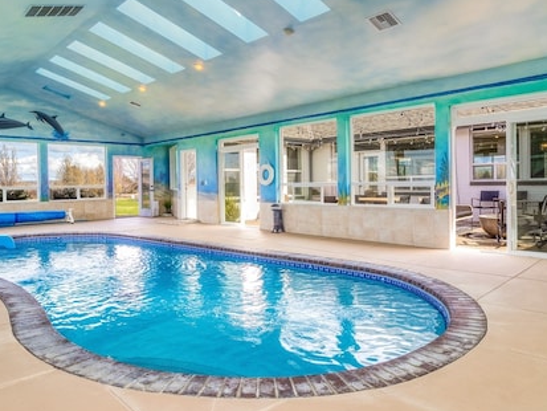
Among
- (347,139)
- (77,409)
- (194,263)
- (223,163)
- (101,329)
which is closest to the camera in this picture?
(77,409)

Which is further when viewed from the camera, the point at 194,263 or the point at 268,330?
the point at 194,263

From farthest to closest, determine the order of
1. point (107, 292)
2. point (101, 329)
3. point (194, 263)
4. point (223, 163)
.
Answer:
point (223, 163) > point (194, 263) > point (107, 292) > point (101, 329)

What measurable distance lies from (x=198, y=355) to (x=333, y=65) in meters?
5.33

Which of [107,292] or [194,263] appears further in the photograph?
[194,263]

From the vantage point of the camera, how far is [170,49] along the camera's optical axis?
7546 mm

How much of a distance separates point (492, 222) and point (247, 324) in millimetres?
5733

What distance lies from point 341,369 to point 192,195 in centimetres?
1034

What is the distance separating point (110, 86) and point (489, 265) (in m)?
9.04

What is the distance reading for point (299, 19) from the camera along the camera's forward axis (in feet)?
19.0

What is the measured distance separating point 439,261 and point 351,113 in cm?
349

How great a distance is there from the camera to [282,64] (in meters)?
7.13

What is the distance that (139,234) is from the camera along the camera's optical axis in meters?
9.27

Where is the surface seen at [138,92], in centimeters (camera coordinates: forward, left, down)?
(993, 329, -276)

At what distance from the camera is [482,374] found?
2.37 m

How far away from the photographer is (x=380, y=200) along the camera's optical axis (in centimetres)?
793

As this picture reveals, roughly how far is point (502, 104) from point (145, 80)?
714cm

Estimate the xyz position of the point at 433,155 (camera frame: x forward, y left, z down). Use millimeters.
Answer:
(7263, -2811, -874)

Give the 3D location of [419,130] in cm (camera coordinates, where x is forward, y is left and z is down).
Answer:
(979, -345, -178)

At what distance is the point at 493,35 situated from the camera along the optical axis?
17.7ft

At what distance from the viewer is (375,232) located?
781cm

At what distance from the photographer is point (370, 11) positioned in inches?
210
